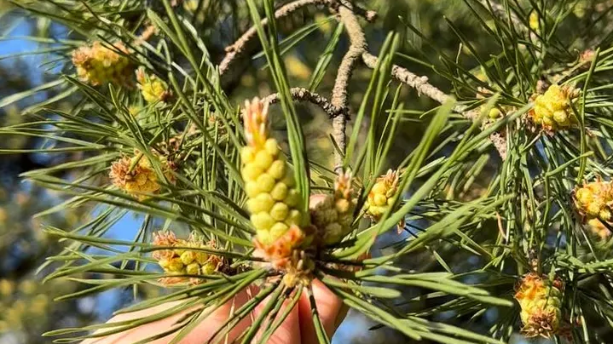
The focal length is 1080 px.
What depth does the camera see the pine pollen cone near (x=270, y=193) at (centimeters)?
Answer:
26.8 centimeters
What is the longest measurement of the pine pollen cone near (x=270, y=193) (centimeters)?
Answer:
4.3 centimeters
